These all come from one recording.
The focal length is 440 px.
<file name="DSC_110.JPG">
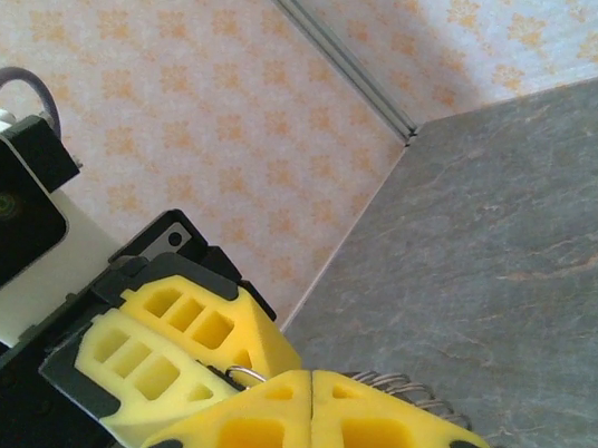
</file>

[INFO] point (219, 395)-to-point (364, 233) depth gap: 665 mm.
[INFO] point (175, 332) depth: 124 mm.
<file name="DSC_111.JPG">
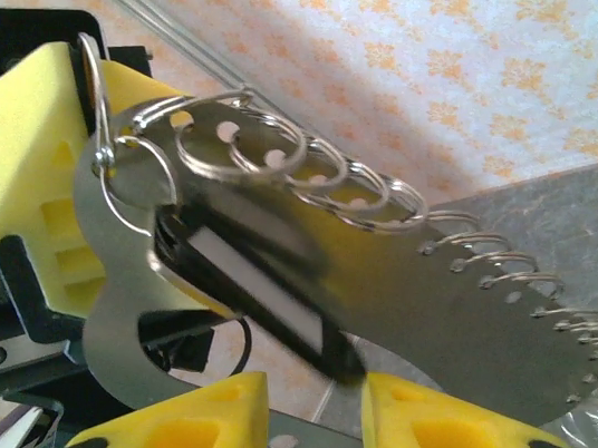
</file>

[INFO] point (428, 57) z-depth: 552 mm.
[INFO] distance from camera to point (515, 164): 630 mm.
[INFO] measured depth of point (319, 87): 735 mm.
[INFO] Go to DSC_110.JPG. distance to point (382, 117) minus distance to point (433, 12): 270 mm.
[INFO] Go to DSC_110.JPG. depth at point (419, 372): 472 mm.
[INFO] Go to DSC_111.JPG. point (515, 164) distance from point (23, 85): 665 mm.
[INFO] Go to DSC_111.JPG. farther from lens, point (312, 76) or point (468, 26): Point (312, 76).
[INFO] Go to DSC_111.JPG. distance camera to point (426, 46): 539 mm.
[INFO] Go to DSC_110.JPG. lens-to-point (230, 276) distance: 191 mm.
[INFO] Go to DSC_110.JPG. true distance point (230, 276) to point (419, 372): 354 mm.
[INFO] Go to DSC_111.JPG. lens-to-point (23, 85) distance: 83 mm.
